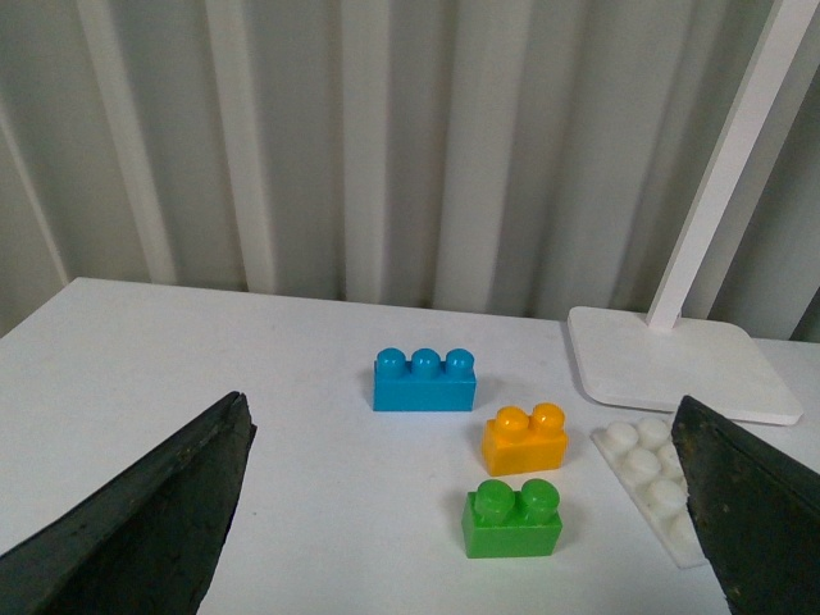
Tell me whether the yellow block is left or right of the end effector.
A) right
B) left
A)

How far does the yellow block lie from the point of view of this shot?
A) 42.5 cm
B) 23.5 cm
A)

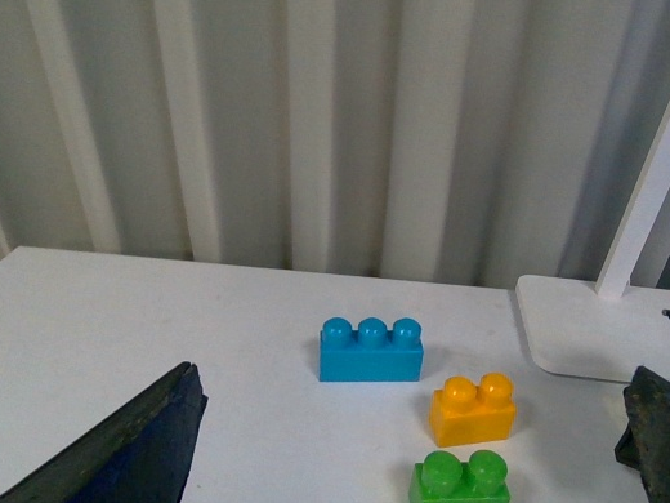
Tell me whether the green brick located at column 460, row 490 is left or right of the end effector.
A) left
B) right
B)

How far does the green brick located at column 460, row 490 lie from the point of view of this shot?
A) 35.9 cm
B) 55.6 cm
A)

